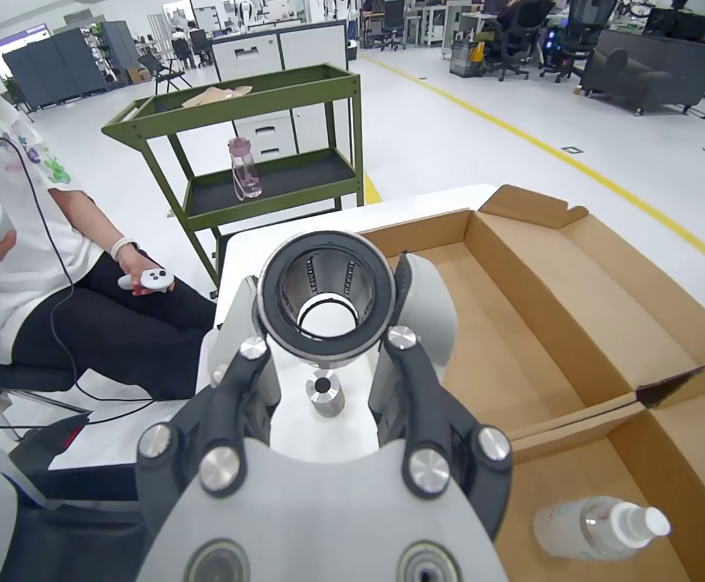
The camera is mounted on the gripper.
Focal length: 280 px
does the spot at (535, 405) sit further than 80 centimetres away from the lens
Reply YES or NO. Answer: NO.
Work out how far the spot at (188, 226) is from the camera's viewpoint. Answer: About 88.3 centimetres.
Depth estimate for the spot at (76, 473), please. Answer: About 50.9 centimetres.
